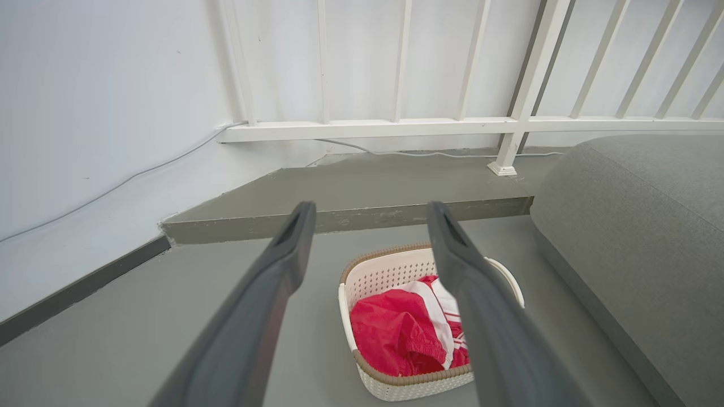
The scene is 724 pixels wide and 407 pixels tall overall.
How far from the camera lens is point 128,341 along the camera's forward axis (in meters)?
0.518

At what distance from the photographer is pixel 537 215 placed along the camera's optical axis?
66.2cm

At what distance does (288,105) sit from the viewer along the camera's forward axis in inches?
34.06

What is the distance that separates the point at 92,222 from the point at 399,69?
77.9 cm

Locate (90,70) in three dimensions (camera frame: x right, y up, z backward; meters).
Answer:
(-0.491, 0.223, -0.469)

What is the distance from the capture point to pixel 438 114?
103.5 cm

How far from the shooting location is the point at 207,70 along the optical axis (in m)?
0.631

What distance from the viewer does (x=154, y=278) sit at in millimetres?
641

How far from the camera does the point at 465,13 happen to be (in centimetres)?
85.6

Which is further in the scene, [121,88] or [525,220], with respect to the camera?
[525,220]

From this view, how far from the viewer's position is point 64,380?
0.451 m

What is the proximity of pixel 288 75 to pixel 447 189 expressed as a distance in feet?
1.940

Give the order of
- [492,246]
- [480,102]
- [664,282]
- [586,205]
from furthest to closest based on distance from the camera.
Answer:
[480,102] > [492,246] > [586,205] > [664,282]

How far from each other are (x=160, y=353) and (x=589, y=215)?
86.4 centimetres

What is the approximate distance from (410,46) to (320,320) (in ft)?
2.792

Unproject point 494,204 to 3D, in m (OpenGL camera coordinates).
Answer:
(0.399, -0.031, -0.824)

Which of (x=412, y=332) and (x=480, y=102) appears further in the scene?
(x=480, y=102)

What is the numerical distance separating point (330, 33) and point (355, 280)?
72.8 centimetres

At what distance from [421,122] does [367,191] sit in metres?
0.252

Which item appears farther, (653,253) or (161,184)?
(161,184)

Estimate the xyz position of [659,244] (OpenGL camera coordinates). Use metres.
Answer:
(0.457, -0.078, -0.399)

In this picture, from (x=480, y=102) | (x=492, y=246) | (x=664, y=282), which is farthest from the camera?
(x=480, y=102)

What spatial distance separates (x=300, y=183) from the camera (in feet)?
2.817
